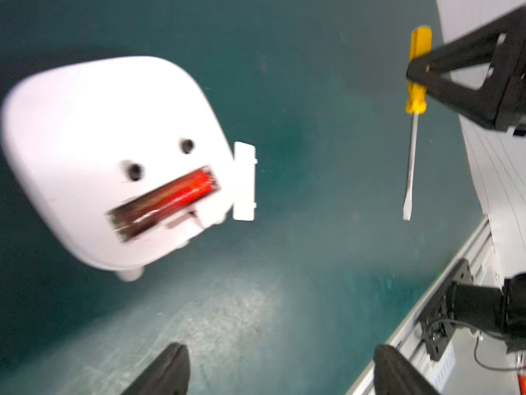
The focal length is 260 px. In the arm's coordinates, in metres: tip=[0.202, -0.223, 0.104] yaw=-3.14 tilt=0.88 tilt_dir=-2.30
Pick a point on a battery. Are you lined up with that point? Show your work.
Battery: pixel (142, 213)
Going straight down, the gripper lands at: (190, 315)
Offset right in the picture ≈ -0.039 m
Offset up in the picture ≈ 0.054 m
Picture right, in the arm's axes = (cos(yaw), sin(yaw)) = (cos(-3.14), sin(-3.14)) = (-1.000, -0.002)
Picture up, in the arm's axes = (-sin(yaw), cos(yaw)) = (0.002, -1.000)
Move = offset right * picture right + offset up * picture up = -0.039 * (-1.000, -0.002) + 0.054 * (0.002, -1.000) = (0.039, -0.054) m
Target = tip + move = (0.202, -0.223) + (0.039, -0.054) = (0.241, -0.277) m
Distance to move = sqrt(0.039^2 + (-0.054)^2) = 0.067 m
Lined up (within 0.02 m)? 0.067 >= 0.02, so no
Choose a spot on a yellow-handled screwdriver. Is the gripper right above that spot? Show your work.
Yellow-handled screwdriver: pixel (417, 100)
Going straight down, the gripper lands at: (190, 315)
Offset right in the picture ≈ 0.170 m
Offset up in the picture ≈ 0.167 m
Picture right, in the arm's axes = (cos(yaw), sin(yaw)) = (cos(-3.14), sin(-3.14)) = (-1.000, -0.002)
Picture up, in the arm's axes = (-sin(yaw), cos(yaw)) = (0.002, -1.000)
Move = offset right * picture right + offset up * picture up = 0.170 * (-1.000, -0.002) + 0.167 * (0.002, -1.000) = (-0.170, -0.167) m
Target = tip + move = (0.202, -0.223) + (-0.170, -0.167) = (0.032, -0.390) m
Distance to move = sqrt((-0.170)^2 + (-0.167)^2) = 0.238 m
Lined up (within 0.02 m)? 0.238 >= 0.02, so no
